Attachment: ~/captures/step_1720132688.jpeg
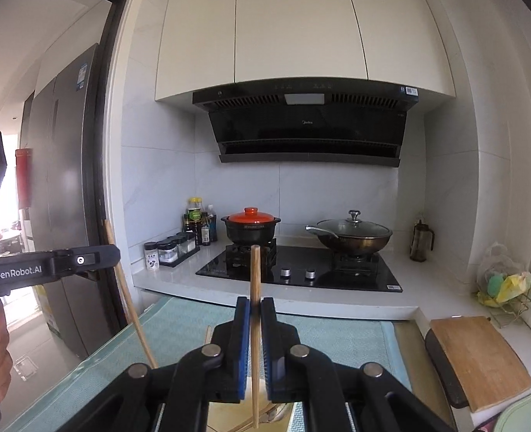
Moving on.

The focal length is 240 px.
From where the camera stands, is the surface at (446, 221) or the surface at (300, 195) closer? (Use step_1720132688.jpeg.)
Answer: the surface at (446, 221)
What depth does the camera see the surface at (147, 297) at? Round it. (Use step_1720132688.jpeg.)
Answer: 83cm
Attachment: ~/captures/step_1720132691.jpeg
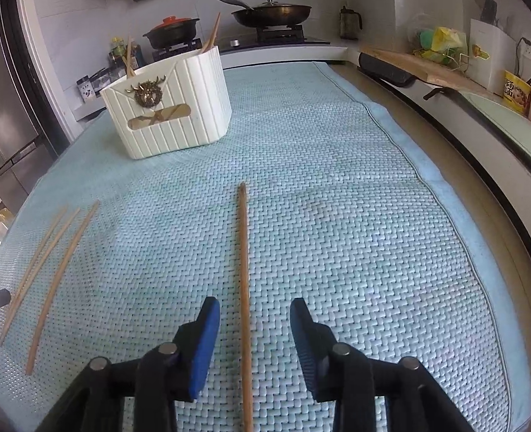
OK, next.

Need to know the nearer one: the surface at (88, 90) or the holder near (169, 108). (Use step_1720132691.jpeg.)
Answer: the holder near (169, 108)
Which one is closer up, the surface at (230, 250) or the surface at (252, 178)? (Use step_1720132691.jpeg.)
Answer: the surface at (230, 250)
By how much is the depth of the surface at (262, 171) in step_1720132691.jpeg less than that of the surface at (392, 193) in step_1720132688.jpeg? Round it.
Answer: 84cm
